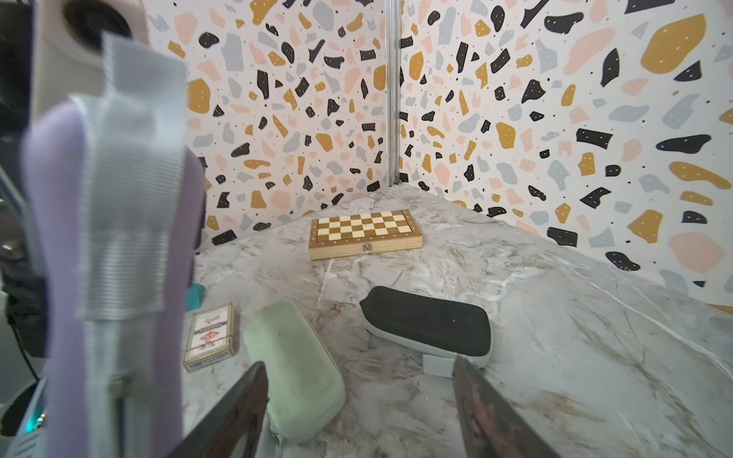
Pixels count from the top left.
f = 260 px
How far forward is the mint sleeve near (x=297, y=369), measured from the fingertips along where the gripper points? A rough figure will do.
134 millimeters.
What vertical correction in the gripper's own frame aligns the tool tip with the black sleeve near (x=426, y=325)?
Down by 170 millimeters.
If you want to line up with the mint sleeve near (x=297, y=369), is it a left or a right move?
Left.
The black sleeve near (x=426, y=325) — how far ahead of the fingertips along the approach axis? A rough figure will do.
185 millimeters.
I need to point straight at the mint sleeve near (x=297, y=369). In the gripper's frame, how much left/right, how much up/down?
Left by 75 millimeters, then down by 182 millimeters.
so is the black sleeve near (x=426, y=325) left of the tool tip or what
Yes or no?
No.
